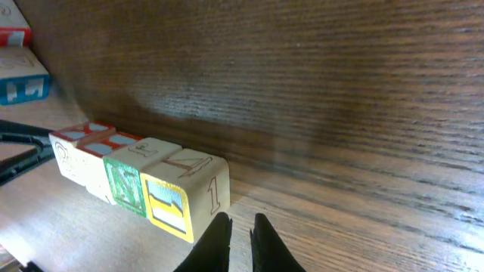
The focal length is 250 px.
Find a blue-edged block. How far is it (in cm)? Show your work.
Position in the image: (24, 75)
Edge pixels: (24, 47), (24, 101)
Apparent span = 101 − 47 = 54 px
Actual span ≈ 4.1 cm
Depth = focal length × actual span ÷ apparent span = 250 × 4.1 ÷ 54 = 19.0 cm
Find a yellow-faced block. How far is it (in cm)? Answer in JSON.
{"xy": [185, 182], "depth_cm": 10.5}
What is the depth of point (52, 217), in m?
0.32
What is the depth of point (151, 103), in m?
0.14
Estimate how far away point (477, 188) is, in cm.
7.4
